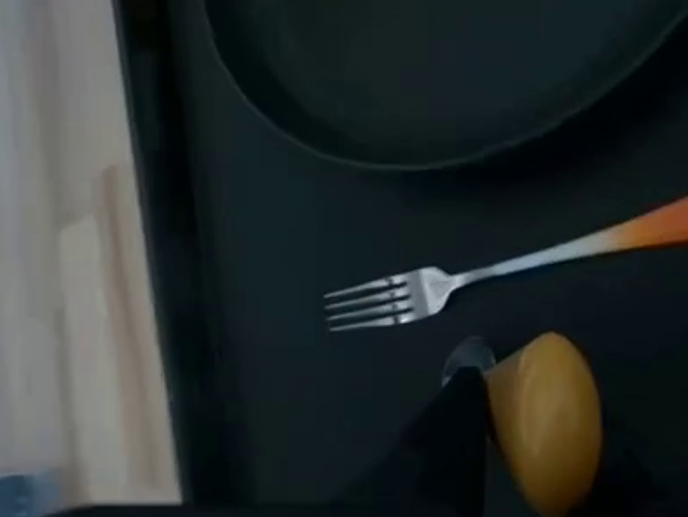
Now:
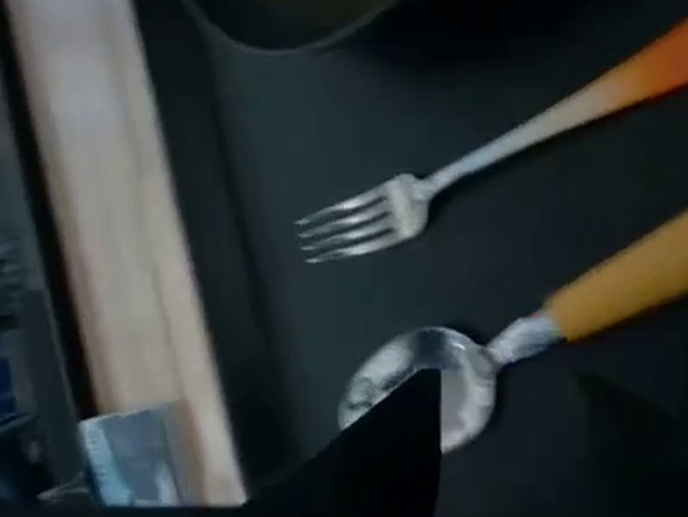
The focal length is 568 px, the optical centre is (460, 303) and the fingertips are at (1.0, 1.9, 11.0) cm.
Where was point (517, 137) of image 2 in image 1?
[539, 255]
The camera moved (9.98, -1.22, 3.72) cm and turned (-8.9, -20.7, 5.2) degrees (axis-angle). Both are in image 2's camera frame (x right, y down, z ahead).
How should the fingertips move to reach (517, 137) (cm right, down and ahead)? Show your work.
In image 1: (539, 255)
Lens distortion: small
Corrected for the turn = (539, 255) rotated by (8.9, 20.7, -5.2) degrees = (766, 132)
Parallax in x = 766 - 517 = 249 px
Pixels from centre = 766 - 460 = 306 px
Depth = (focal length · move right - pixels from centre · move ahead) / parallax = (568 · 9.98 - 306 · 3.72) / 249 = (5668.64 - 1138.32) / 249 = 4530.32 / 249 = 18.2 cm
Right of the camera = (x - centre x) · depth / focal length = (517 - 460) · 18.2 / 568 = 1.8 cm
Down from the camera = (y - centre y) · depth / focal length = (137 - 303) · 18.2 / 568 = -5.3 cm
Offset = (right, down, depth) - fingertips = (1.8, -5.3, 18.2) - (1.0, 1.9, 11.0) = (0.8, -7.2, 7.2) cm
Between the fingers? no
